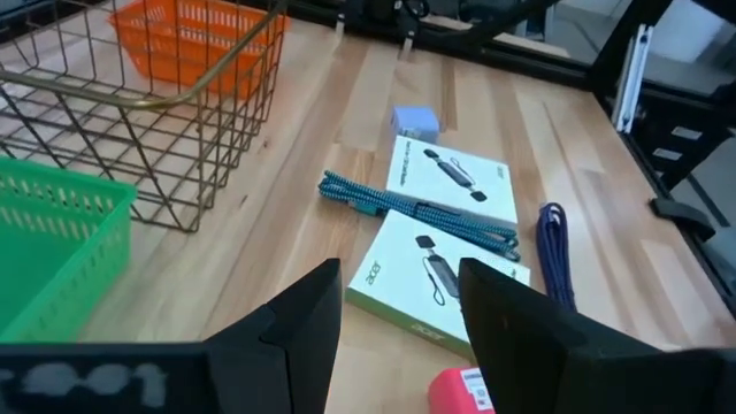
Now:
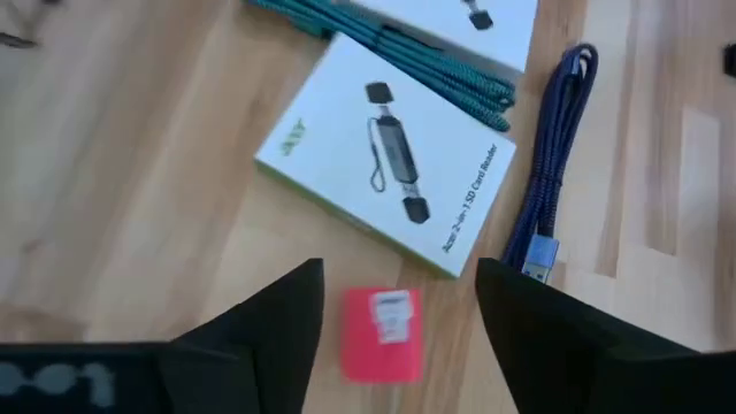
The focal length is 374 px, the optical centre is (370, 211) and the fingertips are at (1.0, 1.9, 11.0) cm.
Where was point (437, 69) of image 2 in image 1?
[460, 225]
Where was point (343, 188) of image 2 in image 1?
[415, 304]
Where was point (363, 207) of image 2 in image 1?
[432, 318]
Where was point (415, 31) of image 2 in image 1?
[438, 205]
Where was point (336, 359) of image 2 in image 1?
out of view
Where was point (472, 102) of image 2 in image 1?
[489, 243]
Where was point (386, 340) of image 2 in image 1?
[481, 407]
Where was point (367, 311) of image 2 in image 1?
[459, 385]
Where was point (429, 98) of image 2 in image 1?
[459, 243]
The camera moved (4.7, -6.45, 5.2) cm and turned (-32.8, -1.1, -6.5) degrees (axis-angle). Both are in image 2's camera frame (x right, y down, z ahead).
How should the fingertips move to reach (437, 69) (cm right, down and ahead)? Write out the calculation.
Match in image 1: (460, 225)
Lens distortion: small
Corrected for the turn = (460, 225) rotated by (32.8, 1.1, 6.5) degrees = (493, 3)
Parallax in y = 3 − 69 = -66 px
Pixels from centre = 3 − 211 = -208 px
Depth = (focal length × move down − pixels from centre × move ahead) / parallax = (374 × (-6.45) − (-208) × 5.2) / (-66) = (-2412.3 − (-1081.6)) / (-66) = -1330.7 / (-66) = 20.2 cm
Right of the camera = (x − centre x) × depth / focal length = (437 − 370) × 20.2 / 374 = 3.6 cm
Down from the camera = (y − centre y) × depth / focal length = (69 − 211) × 20.2 / 374 = -7.7 cm
Offset = (right, down, depth) − fingertips = (3.6, -7.7, 20.2) − (1.0, 1.9, 11.0) = (2.6, -9.6, 9.2) cm
Between the fingers? no
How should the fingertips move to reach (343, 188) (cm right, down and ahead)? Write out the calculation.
Match in image 1: (415, 304)
Lens distortion: small
Corrected for the turn = (415, 304) rotated by (32.8, 1.1, 6.5) degrees = (425, 89)
Parallax in y = 89 − 188 = -99 px
Pixels from centre = 89 − 211 = -122 px
Depth = (focal length × move down − pixels from centre × move ahead) / parallax = (374 × (-6.45) − (-122) × 5.2) / (-99) = (-2412.3 − (-634.4)) / (-99) = -1777.9 / (-99) = 18.0 cm
Right of the camera = (x − centre x) × depth / focal length = (343 − 370) × 18.0 / 374 = -1.3 cm
Down from the camera = (y − centre y) × depth / focal length = (188 − 211) × 18.0 / 374 = -1.1 cm
Offset = (right, down, depth) − fingertips = (-1.3, -1.1, 18.0) − (1.0, 1.9, 11.0) = (-2.3, -3.0, 7.0) cm
Between the fingers? no
